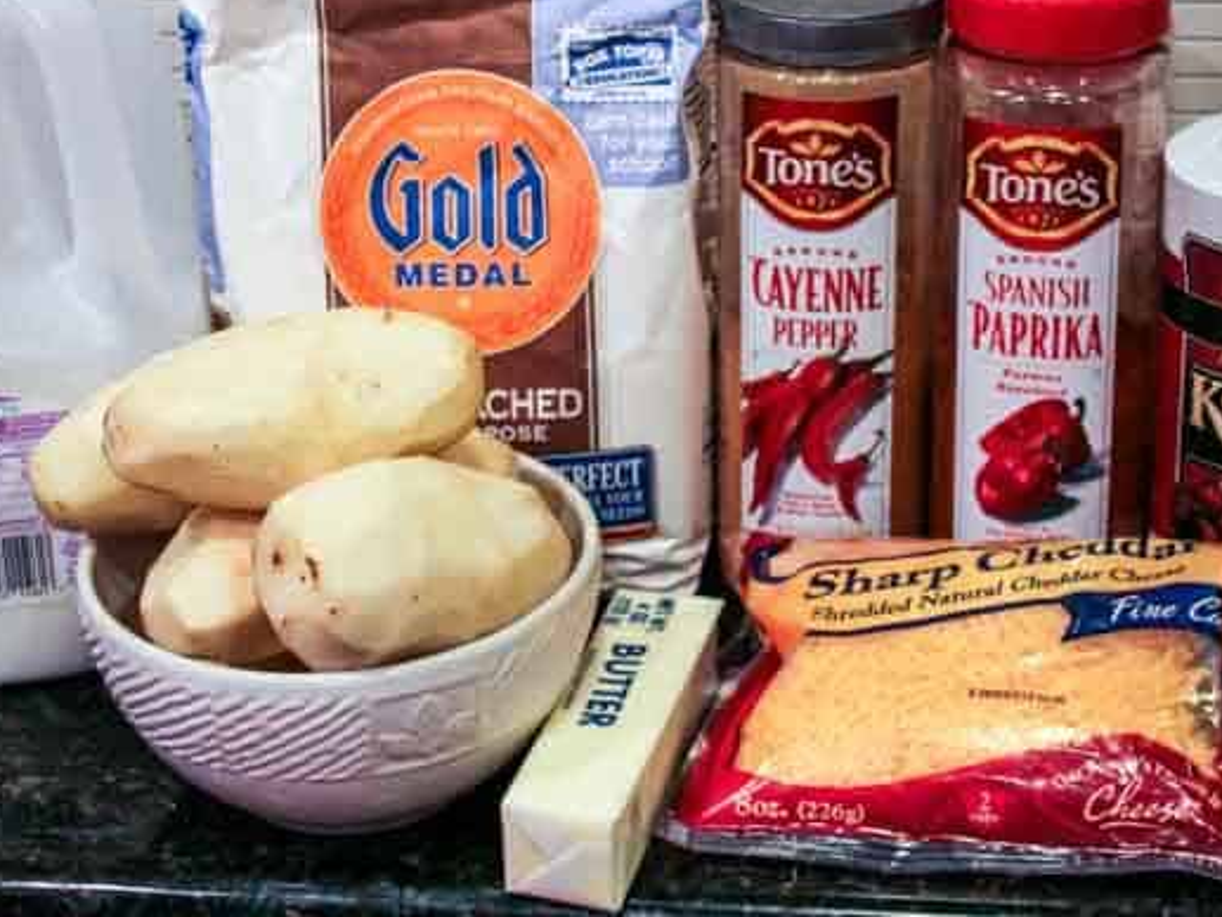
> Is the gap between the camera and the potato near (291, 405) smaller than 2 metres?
yes
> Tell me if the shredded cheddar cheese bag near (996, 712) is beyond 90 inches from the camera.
no
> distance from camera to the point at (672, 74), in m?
1.134 metres.
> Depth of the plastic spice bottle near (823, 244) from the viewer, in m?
Estimated at 1.121 metres.
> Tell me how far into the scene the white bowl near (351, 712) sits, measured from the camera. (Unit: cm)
The white bowl near (351, 712) sits about 102.2 centimetres away.
